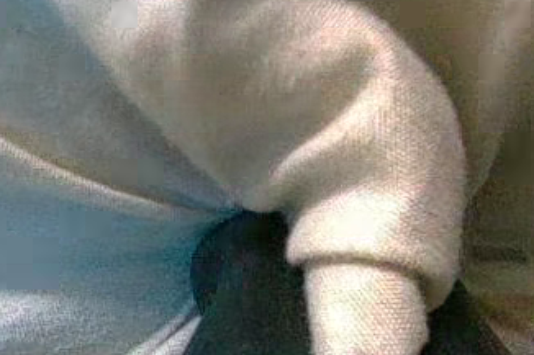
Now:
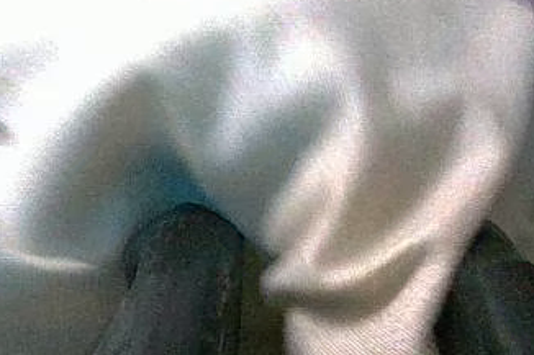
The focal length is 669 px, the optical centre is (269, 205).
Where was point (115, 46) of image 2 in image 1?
out of view
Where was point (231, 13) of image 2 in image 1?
out of view
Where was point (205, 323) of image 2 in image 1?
on the gripper
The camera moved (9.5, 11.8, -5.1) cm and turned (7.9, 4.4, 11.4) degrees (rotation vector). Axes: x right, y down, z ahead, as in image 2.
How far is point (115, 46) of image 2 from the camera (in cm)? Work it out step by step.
Same point in image 1: out of view, so can't triangulate
Estimated depth ≈ 8.5 cm
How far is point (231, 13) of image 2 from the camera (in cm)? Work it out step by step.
Same point in image 1: out of view, so can't triangulate
Estimated depth ≈ 8.6 cm
